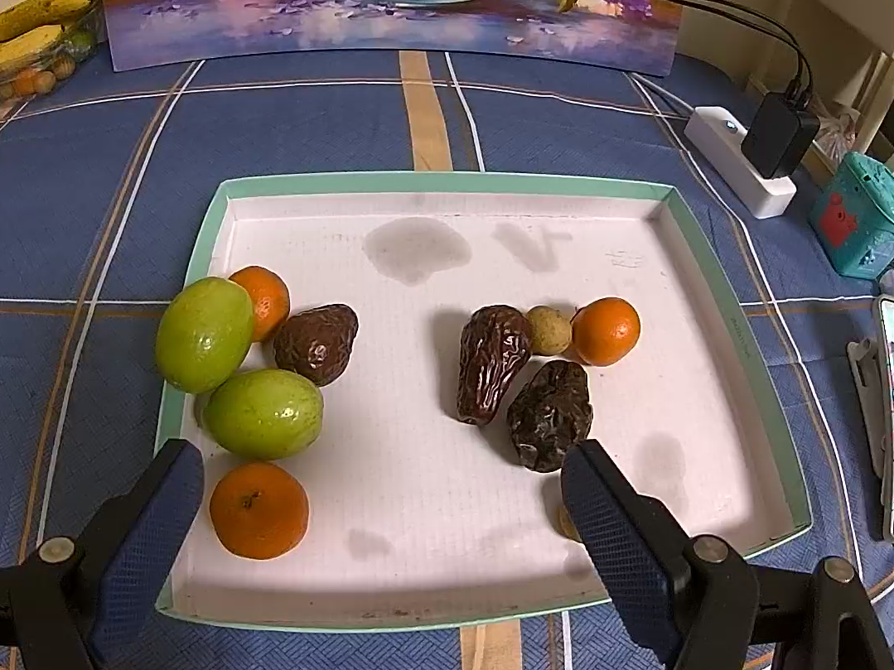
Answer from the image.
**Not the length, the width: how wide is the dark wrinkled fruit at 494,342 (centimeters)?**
2.8 cm

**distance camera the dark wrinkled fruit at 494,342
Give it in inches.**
I'd say 8.5 in.

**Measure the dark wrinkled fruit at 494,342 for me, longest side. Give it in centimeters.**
Around 5.0 cm long.

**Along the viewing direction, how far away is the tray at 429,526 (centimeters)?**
I'd say 19.7 cm.

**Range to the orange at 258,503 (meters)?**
It's roughly 0.172 m from the lens.

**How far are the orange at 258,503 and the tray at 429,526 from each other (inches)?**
roughly 2.8 in

